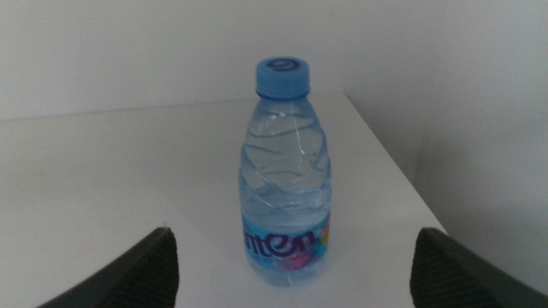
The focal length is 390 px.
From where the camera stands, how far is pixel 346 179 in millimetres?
402

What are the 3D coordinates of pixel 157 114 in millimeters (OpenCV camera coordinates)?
(-156, -59, 543)

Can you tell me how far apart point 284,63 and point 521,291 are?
165 millimetres

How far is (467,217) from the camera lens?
1.735ft

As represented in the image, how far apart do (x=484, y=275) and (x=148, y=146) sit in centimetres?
43.2

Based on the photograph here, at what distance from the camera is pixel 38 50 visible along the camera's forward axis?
19.11 inches

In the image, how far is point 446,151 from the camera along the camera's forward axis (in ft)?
1.869

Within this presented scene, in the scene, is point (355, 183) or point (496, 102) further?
point (496, 102)

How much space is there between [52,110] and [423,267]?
1.811 feet

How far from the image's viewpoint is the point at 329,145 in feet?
1.512

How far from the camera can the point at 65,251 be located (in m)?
0.327

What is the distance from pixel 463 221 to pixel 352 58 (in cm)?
27.5

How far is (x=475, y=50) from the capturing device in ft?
1.572

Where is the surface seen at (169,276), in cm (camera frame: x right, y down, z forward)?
(-2.8, 3.5, 11.1)

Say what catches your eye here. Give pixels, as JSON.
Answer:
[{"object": "water bottle", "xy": [285, 171]}]

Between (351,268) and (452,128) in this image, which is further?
(452,128)

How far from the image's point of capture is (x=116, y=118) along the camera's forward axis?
536mm

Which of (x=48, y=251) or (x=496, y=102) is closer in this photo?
(x=48, y=251)
